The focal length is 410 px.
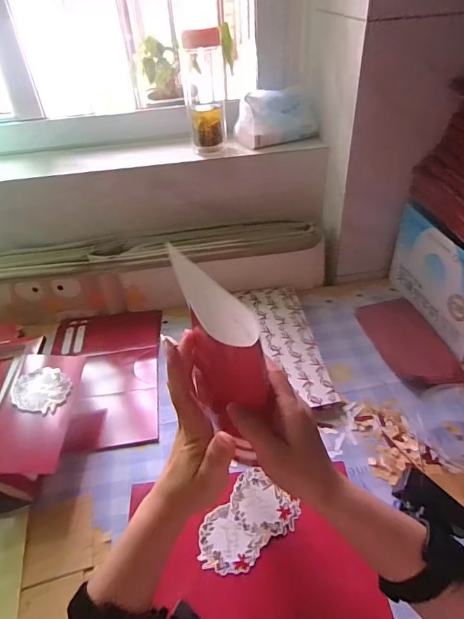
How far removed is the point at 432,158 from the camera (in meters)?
0.64

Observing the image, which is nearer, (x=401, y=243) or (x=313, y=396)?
(x=313, y=396)

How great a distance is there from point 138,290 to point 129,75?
1.993 feet

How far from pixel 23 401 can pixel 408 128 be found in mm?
657

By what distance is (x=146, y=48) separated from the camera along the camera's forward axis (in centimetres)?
84.2

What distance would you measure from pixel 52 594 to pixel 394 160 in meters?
0.72

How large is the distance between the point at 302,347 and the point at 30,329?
481 mm

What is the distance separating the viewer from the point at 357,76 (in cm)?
57.6

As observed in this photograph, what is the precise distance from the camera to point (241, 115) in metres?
0.74

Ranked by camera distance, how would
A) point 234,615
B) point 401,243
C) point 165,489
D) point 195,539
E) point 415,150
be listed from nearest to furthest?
1. point 165,489
2. point 234,615
3. point 195,539
4. point 415,150
5. point 401,243

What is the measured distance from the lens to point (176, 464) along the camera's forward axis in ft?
1.07

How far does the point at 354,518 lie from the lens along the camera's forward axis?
0.33 meters

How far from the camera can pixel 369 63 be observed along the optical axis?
1.846 ft

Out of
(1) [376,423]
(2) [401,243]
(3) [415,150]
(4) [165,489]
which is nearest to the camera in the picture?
(4) [165,489]

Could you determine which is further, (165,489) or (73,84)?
(73,84)

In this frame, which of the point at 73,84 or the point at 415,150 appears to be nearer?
the point at 415,150

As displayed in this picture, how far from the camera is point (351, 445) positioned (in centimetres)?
52.6

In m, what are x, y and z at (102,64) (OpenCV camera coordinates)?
(-0.311, -0.588, 0.988)

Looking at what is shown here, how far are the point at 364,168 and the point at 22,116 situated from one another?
26.43 inches

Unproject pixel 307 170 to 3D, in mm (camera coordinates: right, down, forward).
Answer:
(171, -316, 932)

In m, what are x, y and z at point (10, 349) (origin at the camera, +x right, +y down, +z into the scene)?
(-0.345, 0.063, 0.641)

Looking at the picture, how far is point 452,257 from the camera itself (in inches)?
23.22

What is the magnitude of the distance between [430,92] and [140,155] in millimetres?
498
